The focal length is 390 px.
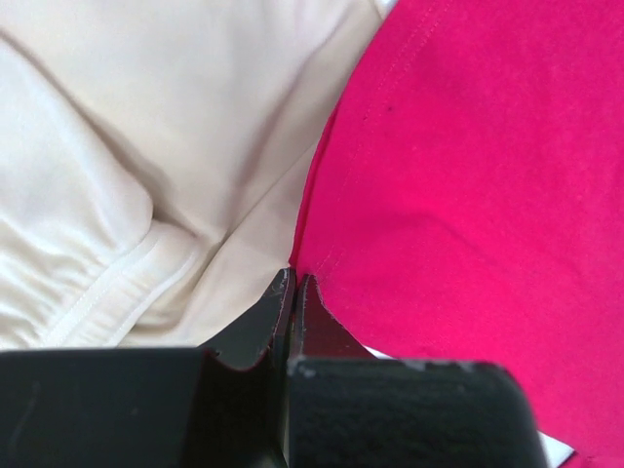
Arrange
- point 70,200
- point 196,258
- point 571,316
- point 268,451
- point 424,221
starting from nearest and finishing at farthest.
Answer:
point 268,451
point 70,200
point 196,258
point 424,221
point 571,316

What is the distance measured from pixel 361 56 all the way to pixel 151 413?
17.9 cm

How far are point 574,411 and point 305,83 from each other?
0.333 m

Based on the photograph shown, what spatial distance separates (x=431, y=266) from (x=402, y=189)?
56mm

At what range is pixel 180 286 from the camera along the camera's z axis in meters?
0.205

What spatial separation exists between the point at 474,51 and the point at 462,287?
13.9 cm

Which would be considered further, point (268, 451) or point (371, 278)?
point (371, 278)

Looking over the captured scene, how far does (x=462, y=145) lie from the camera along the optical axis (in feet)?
0.676

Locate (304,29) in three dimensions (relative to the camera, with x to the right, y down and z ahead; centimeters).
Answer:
(-0.2, -8.8, 16.1)

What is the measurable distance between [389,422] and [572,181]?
249mm

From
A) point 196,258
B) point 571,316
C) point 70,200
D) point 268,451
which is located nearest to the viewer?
point 268,451

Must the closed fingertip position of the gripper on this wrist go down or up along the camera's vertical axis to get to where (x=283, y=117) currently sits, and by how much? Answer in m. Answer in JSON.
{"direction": "up", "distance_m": 0.075}

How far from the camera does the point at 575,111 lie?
20.3cm

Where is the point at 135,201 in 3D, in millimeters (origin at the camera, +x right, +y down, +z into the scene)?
(-78, -16, 169)

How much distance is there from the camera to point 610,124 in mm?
208

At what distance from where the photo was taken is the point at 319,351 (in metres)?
0.076

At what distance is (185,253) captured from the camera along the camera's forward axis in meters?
0.190

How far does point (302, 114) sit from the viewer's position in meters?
0.184

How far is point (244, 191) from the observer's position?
0.198 m

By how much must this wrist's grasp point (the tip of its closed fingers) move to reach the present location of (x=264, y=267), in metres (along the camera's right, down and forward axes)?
(-0.021, -0.001, 0.067)

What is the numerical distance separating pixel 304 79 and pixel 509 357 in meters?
0.245

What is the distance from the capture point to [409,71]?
0.601 feet

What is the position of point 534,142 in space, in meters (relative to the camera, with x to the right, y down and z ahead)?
(0.125, -0.053, 0.211)

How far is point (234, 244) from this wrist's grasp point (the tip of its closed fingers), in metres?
0.069

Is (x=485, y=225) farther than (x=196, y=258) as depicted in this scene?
Yes

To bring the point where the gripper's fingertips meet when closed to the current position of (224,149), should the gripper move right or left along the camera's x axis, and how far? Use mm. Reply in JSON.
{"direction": "left", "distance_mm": 36}

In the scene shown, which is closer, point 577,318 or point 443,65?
point 443,65
